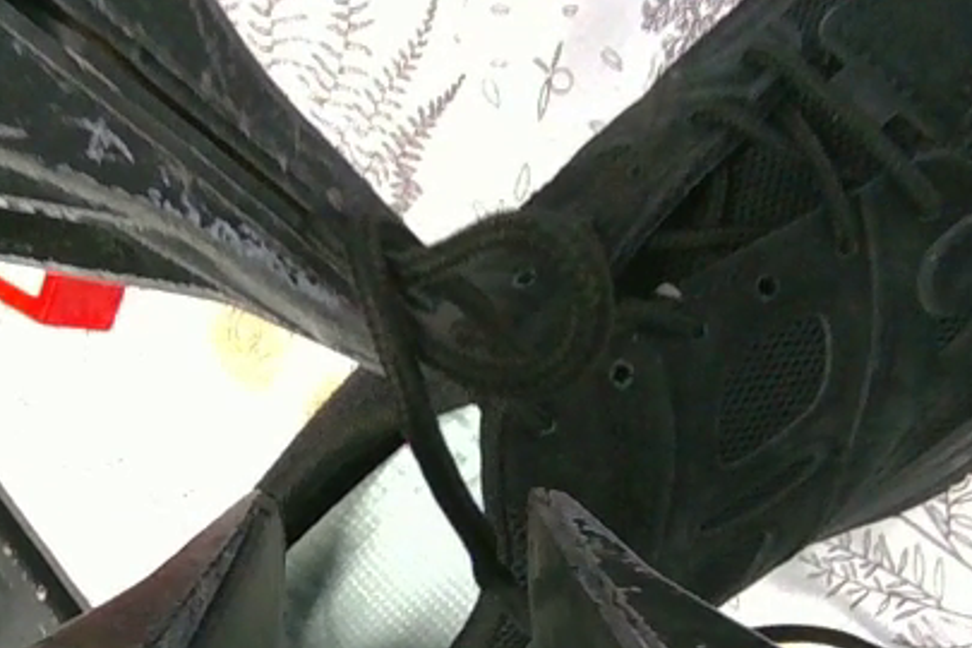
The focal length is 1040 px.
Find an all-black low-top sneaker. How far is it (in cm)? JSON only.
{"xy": [889, 193], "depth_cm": 17.8}
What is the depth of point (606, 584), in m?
0.104
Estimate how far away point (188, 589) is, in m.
0.104
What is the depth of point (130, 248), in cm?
15.7
